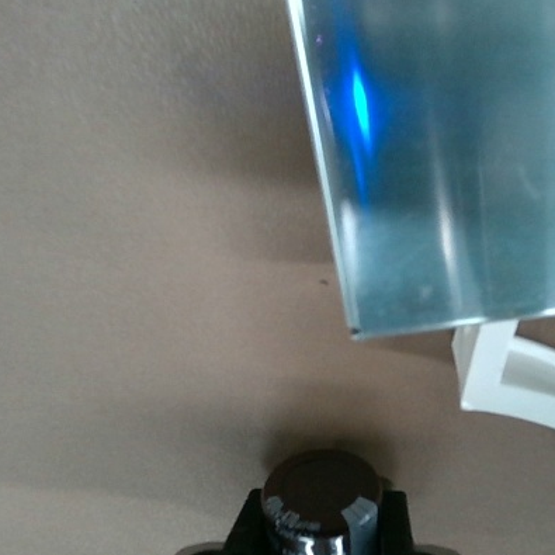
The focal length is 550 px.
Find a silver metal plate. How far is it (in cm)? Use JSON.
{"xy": [538, 153], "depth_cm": 7.8}
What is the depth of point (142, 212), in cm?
12.5
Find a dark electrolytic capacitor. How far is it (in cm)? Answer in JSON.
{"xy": [322, 496], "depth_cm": 13.6}
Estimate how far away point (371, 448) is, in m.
0.154
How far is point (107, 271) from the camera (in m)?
0.132
